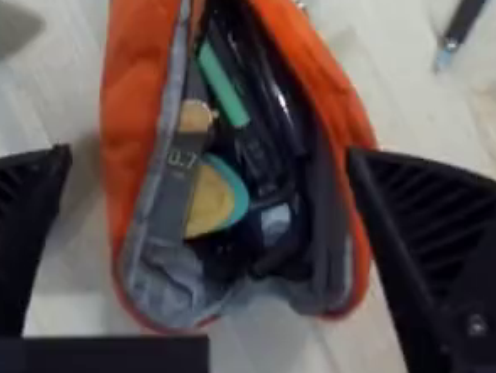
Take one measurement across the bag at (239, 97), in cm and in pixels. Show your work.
Real size ≈ 11.5 cm
Edge pixels: (102, 97), (358, 97)
Apparent size = 358 − 102 = 256 px
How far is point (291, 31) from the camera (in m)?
0.26
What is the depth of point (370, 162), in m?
0.17
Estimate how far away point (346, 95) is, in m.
0.26
